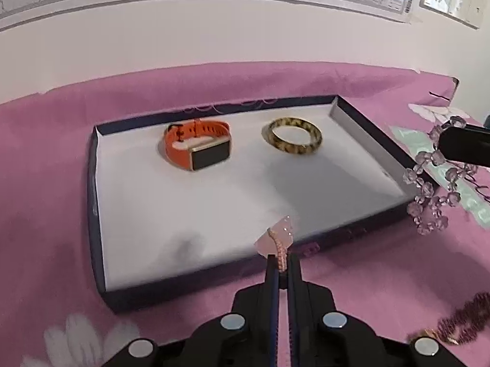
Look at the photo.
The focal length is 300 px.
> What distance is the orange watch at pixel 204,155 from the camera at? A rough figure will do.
Estimated at 10 inches.
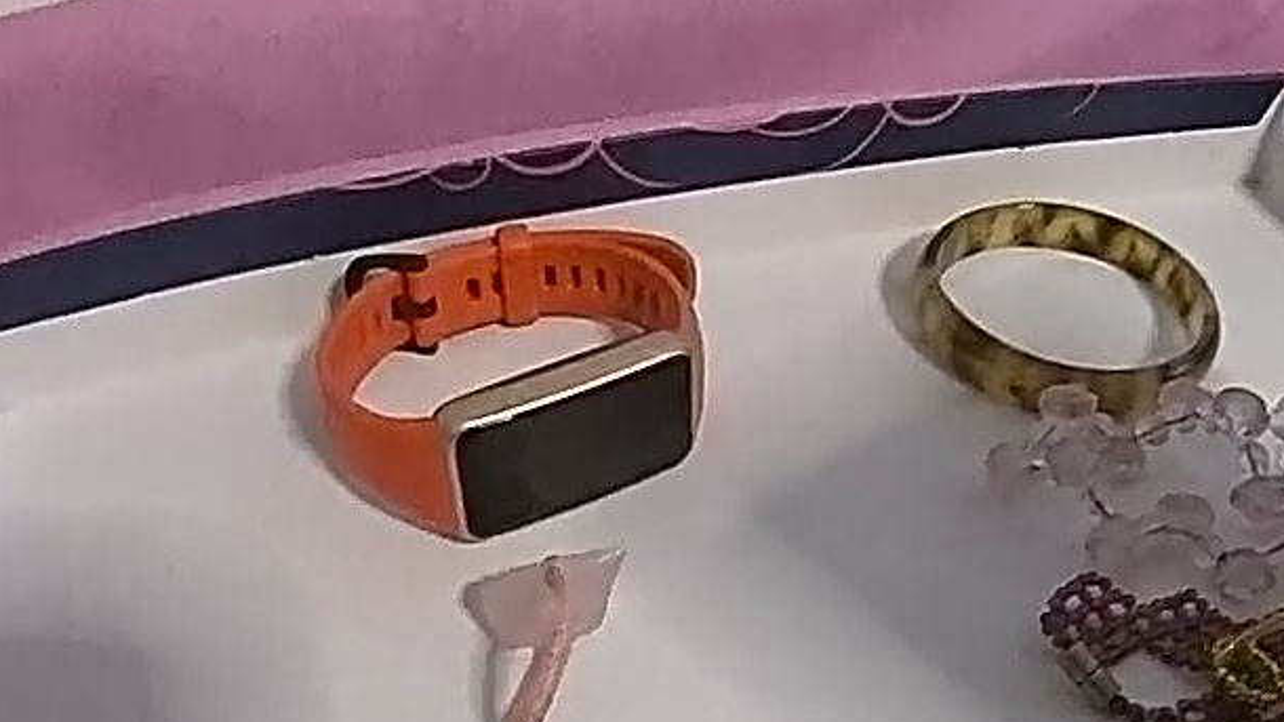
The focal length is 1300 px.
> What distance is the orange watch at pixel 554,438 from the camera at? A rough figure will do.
Estimated at 8 inches.
